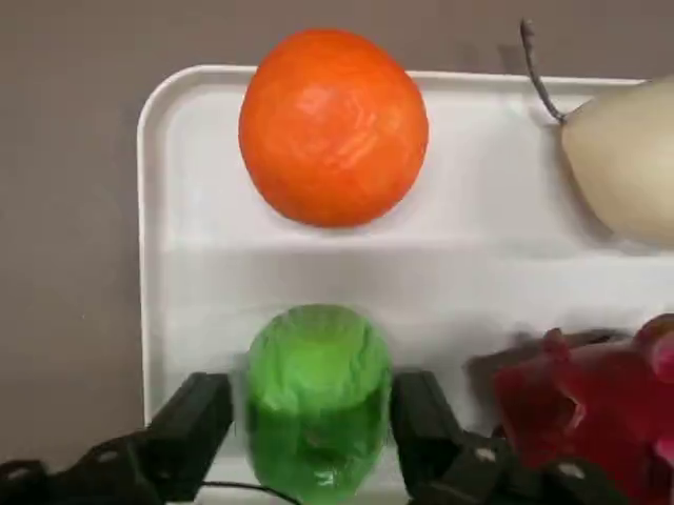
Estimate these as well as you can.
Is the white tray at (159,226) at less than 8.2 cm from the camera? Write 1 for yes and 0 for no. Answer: 0
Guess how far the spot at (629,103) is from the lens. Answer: about 17.0 cm
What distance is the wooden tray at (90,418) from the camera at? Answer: I can't spot any wooden tray.
